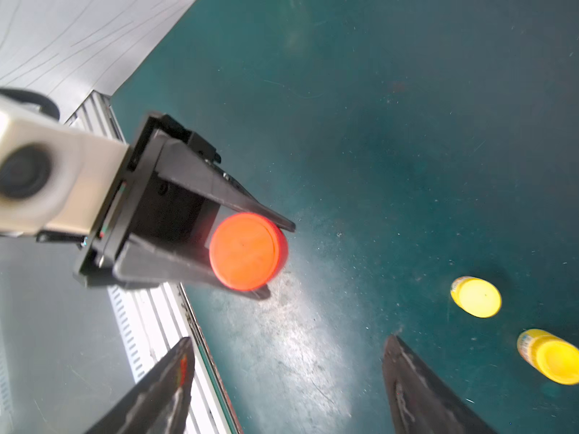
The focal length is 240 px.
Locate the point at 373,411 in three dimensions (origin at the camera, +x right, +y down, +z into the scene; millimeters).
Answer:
(97, 210, 290)

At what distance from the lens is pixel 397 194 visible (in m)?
0.313

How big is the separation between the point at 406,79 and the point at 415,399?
0.356 meters

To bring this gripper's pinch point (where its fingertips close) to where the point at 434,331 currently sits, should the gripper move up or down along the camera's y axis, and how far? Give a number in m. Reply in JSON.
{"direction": "down", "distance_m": 0.072}

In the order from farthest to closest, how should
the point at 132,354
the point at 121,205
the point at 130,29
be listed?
1. the point at 130,29
2. the point at 132,354
3. the point at 121,205

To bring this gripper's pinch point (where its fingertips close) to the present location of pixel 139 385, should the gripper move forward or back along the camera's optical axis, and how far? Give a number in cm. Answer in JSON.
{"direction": "back", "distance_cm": 2.1}

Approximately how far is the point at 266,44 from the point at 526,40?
34.9 cm

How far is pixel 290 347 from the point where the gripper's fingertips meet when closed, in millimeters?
261

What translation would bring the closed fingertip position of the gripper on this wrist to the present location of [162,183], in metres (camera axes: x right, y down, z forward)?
(-0.075, -0.068, 0.048)

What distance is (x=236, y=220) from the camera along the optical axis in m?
0.114

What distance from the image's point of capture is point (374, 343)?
300mm

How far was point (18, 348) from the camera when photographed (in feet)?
1.708

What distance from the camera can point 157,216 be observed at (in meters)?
0.146

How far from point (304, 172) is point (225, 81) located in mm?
226

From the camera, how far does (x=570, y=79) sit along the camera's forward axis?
0.893 feet

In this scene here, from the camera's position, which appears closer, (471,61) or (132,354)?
(471,61)

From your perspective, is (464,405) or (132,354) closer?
(464,405)

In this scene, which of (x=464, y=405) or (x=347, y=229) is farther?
(x=347, y=229)

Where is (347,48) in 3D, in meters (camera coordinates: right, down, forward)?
(0.086, -0.235, 0.361)

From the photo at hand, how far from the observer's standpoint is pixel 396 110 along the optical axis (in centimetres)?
32.7

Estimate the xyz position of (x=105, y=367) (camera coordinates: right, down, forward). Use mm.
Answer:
(-332, 253, 434)

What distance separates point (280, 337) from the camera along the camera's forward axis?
33.7cm

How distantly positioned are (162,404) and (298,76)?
0.405 m

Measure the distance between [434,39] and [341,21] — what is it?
13.5 centimetres

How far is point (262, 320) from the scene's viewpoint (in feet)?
1.144

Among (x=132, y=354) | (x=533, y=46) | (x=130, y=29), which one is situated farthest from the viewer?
(x=130, y=29)

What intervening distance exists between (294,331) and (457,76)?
1.213ft
